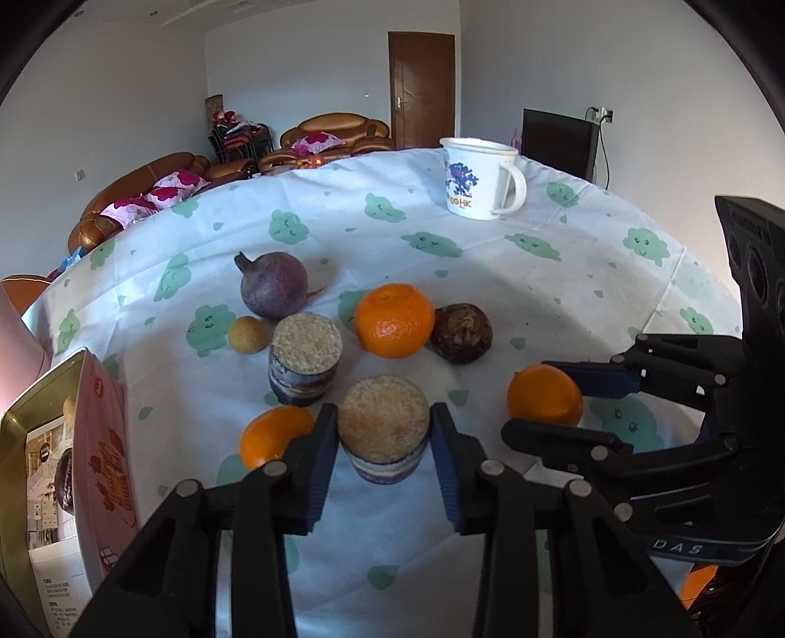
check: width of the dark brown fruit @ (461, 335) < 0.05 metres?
yep
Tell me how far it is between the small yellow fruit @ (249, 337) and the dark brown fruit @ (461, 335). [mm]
It comes to 133 millimetres.
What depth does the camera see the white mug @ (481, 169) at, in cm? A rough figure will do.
Estimated at 30 centimetres.
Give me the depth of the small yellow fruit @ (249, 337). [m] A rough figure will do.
0.18 metres.
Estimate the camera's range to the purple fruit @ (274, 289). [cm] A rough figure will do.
It's roughly 19 centimetres from the lens.
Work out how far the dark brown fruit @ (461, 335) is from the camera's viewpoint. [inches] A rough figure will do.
That's 7 inches.
